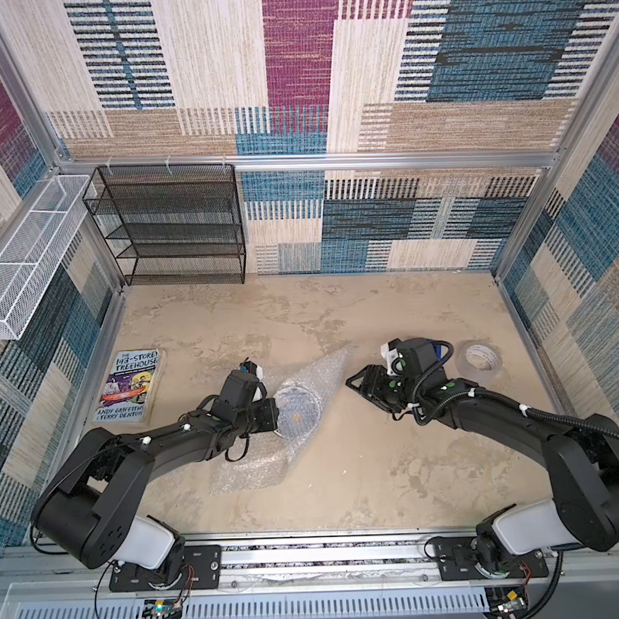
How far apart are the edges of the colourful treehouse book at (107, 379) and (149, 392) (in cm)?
12.1
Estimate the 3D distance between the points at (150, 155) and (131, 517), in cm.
79.9
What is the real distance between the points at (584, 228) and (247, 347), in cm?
84.9
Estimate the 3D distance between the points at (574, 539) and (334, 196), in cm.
85.8
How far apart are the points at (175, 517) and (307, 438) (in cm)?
31.1
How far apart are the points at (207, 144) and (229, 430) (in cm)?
65.5
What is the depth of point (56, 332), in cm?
95.8
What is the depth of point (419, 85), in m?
0.842
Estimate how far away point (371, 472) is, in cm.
86.5
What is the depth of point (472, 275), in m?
1.250
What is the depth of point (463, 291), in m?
1.191
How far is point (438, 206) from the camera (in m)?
1.098
